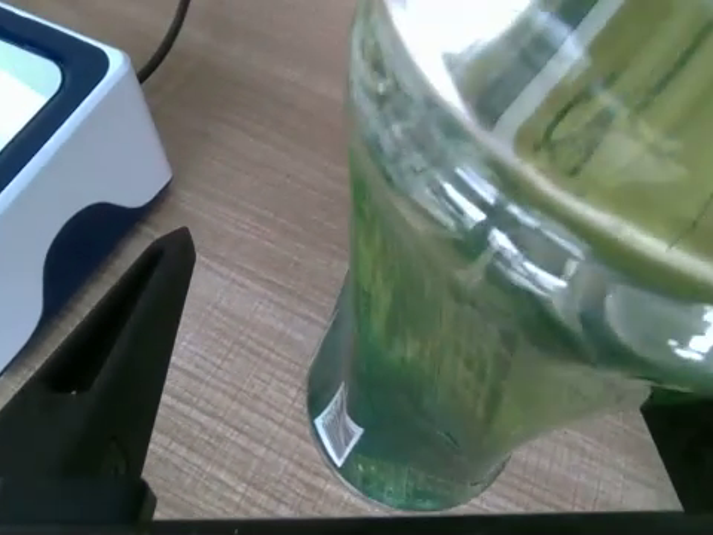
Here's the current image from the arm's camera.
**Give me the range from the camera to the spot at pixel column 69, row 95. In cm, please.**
16.9 cm

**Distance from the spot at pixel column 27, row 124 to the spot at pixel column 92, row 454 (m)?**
0.141 m

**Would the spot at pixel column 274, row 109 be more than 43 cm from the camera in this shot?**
No

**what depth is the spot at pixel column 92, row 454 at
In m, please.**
0.070 m

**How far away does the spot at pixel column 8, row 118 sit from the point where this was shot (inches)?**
6.4 in

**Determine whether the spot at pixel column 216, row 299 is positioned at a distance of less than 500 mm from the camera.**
Yes

